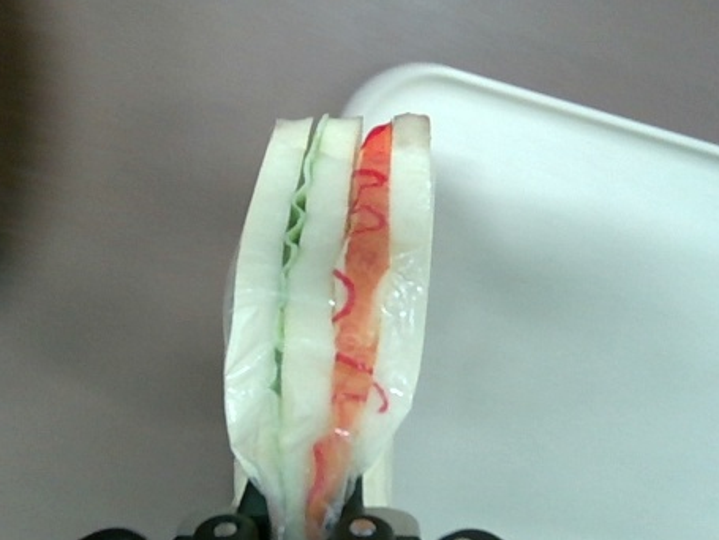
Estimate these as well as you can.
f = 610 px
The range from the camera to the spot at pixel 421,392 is 11.1 in.
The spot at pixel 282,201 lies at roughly 6.0 in from the camera.
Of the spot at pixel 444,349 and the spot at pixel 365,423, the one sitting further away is the spot at pixel 444,349.
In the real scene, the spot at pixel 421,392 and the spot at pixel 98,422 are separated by 6.4 in, point to point.
